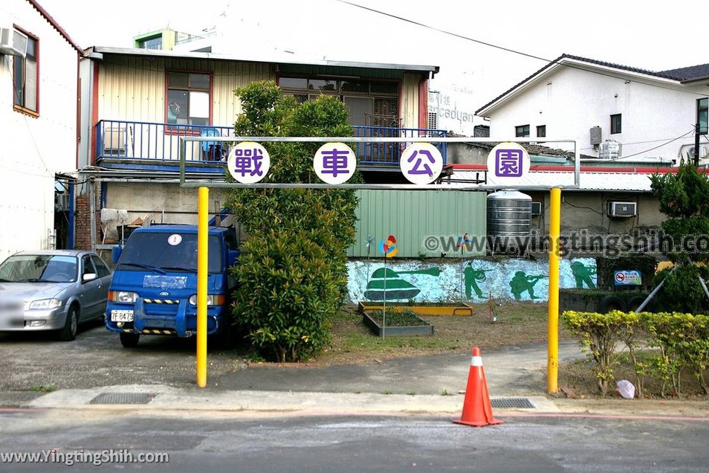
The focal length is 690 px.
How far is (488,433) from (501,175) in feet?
12.7

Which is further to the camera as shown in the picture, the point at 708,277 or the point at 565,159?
the point at 565,159

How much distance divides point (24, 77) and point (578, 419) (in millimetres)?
14101

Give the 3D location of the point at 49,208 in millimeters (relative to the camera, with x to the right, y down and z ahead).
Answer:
(-7574, -692, 17058)

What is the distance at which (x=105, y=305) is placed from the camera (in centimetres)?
1422

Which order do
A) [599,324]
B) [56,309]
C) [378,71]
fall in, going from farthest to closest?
[378,71]
[56,309]
[599,324]

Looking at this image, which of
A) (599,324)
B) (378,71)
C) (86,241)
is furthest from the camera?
(378,71)

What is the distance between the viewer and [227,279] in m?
11.5

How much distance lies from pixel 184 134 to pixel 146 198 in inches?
100

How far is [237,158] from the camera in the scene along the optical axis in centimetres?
1004

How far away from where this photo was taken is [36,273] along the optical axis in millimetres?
12876

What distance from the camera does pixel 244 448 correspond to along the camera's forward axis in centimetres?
652

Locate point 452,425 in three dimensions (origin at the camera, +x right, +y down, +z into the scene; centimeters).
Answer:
(107, 207, 752)

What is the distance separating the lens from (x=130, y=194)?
58.1ft

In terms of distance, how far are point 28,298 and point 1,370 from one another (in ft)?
6.96

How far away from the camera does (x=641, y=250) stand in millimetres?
19175

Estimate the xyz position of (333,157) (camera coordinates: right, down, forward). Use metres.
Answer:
(-0.31, -1.14, 9.89)

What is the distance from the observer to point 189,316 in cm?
1089

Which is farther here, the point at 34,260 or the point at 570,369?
the point at 34,260

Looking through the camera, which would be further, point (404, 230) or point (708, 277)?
point (404, 230)

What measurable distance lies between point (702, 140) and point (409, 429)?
84.8 feet

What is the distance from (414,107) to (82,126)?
9792mm

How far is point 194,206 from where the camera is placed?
1801 centimetres
